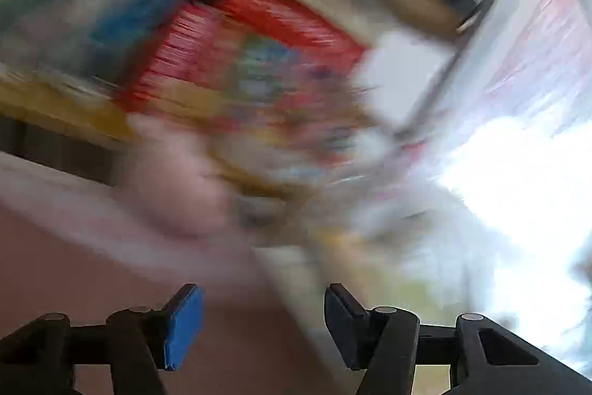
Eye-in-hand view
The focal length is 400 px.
The real width of the pink plush is roughly 0.097 m.
